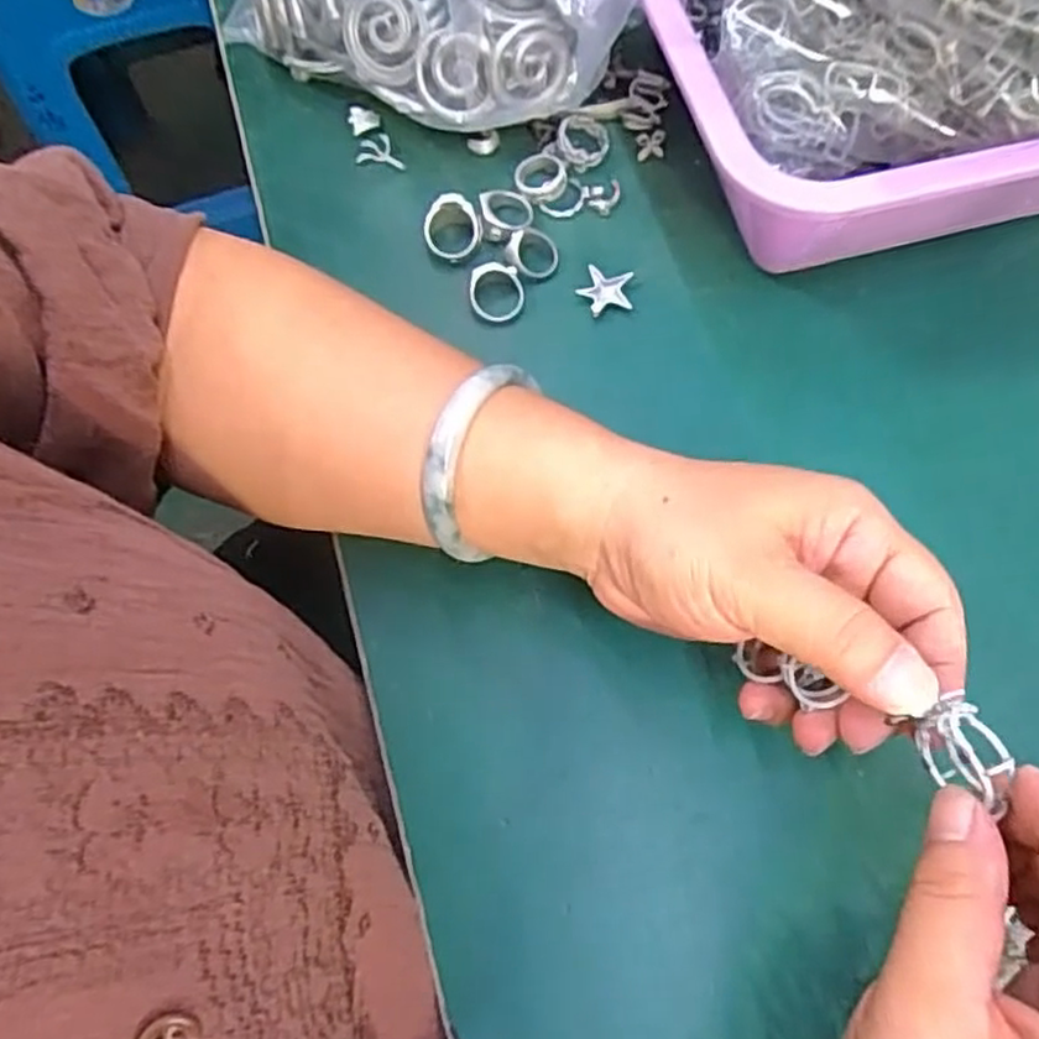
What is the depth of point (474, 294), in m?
0.350
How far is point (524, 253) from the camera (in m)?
0.355
